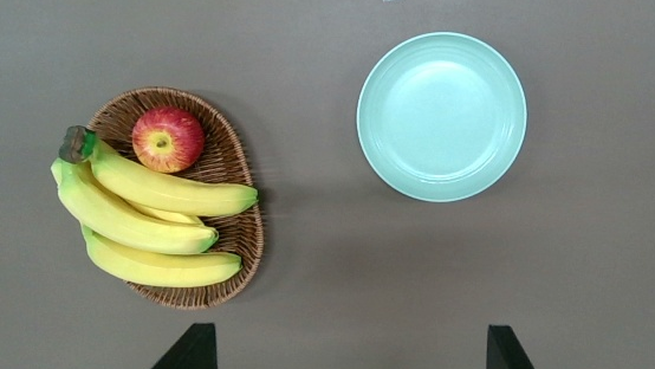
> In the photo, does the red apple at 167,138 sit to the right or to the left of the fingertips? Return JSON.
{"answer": "left"}
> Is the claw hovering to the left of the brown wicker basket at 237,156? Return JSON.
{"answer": false}
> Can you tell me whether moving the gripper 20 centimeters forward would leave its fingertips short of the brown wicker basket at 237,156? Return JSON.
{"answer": true}
